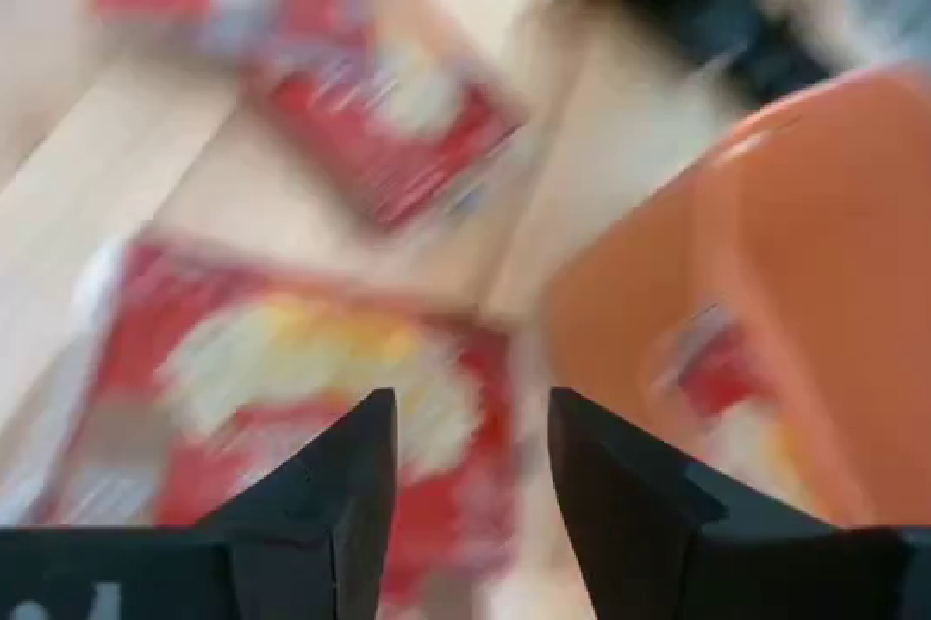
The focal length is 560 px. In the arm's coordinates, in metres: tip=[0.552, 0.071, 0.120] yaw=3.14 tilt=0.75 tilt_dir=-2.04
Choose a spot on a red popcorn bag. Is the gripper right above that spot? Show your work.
Red popcorn bag: pixel (292, 388)
Spot straight below the gripper: (332, 443)
Error right in the image ≈ -0.020 m
Error up in the image ≈ 0.017 m
Image right, in the arm's axes = (cos(yaw), sin(yaw)) = (cos(3.14), sin(3.14)) = (-1.000, 0.002)
Image up, in the arm's axes = (-sin(yaw), cos(yaw)) = (-0.002, -1.000)
Move = error right × image right + error up × image up = -0.020 × (-1.000, 0.002) + 0.017 × (-0.002, -1.000) = (0.020, -0.017) m
Target = tip + move = (0.552, 0.071) + (0.020, -0.017) = (0.572, 0.054) m
Length of the move = √(0.020² + (-0.017)²) = 0.026 m
Lined up (within 0.02 m)? 0.026 ≥ 0.02, so no
